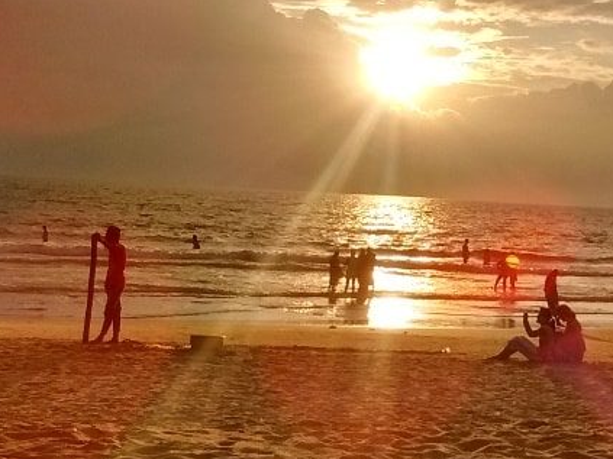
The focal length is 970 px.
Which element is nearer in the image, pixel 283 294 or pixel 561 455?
pixel 561 455

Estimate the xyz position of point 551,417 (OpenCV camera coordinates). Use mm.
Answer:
(2827, 2187, 11022)

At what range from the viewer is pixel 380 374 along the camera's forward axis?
1497cm

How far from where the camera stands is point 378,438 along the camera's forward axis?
31.8 ft

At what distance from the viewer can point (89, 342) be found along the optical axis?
60.2ft

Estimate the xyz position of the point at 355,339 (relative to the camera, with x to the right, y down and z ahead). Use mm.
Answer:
(1115, 2414, 21478)

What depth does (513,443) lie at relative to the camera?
937 cm

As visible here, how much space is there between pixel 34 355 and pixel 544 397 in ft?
27.0

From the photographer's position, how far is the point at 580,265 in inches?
2342

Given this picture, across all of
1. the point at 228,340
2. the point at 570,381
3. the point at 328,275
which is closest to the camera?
the point at 570,381

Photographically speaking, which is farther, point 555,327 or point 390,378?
point 555,327

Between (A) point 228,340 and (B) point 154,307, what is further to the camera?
(B) point 154,307

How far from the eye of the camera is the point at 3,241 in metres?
59.3

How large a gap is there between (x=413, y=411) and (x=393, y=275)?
3473cm

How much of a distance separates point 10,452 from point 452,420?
461 centimetres

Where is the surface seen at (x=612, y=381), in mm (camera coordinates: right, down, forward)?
(4726, 2378, 14618)

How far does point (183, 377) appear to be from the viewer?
14.3 m

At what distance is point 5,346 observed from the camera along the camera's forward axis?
17.5m

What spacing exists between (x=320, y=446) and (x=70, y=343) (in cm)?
1011

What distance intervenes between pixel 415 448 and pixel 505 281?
3223 centimetres

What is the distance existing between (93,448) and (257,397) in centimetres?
402

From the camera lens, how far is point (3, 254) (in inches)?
1895

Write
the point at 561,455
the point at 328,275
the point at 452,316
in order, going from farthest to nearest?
the point at 328,275, the point at 452,316, the point at 561,455
